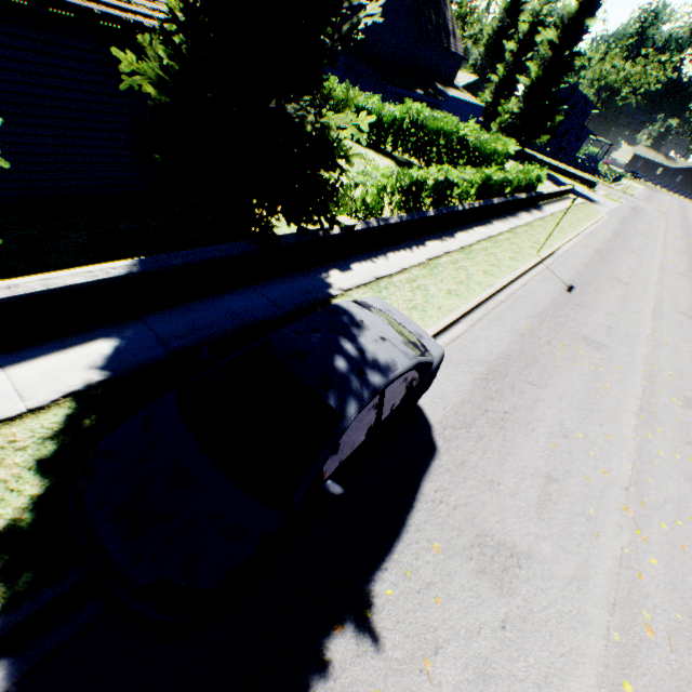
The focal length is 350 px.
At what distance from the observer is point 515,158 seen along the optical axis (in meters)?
41.4

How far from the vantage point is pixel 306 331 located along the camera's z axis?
411cm

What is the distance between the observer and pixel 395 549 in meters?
4.20

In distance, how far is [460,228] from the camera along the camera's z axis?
14188mm

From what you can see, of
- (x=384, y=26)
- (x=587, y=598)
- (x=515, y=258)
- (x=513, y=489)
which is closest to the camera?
(x=587, y=598)

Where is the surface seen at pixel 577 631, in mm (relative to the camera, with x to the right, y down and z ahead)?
(2734, 3371, 4078)

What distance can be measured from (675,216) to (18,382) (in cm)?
6244

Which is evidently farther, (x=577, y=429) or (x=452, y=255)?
(x=452, y=255)

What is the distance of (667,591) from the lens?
4.80 meters

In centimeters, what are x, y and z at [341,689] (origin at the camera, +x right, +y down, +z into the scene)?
(-4, 313, 315)

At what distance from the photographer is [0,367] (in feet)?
14.4

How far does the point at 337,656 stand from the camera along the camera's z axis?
331 centimetres

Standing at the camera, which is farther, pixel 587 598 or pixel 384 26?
pixel 384 26

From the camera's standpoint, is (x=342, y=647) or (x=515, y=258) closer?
(x=342, y=647)

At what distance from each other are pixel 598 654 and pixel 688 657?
4.39 feet

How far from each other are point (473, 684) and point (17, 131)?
10.9 metres

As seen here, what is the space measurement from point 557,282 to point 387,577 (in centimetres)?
1273

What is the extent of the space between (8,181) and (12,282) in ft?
13.3

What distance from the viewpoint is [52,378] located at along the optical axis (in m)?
4.47

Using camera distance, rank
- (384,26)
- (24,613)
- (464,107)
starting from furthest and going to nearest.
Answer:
1. (464,107)
2. (384,26)
3. (24,613)

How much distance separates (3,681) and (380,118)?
25008 millimetres

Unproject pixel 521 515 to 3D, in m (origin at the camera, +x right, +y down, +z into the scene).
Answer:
(2.56, 2.47, 5.05)

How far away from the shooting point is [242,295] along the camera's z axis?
687cm
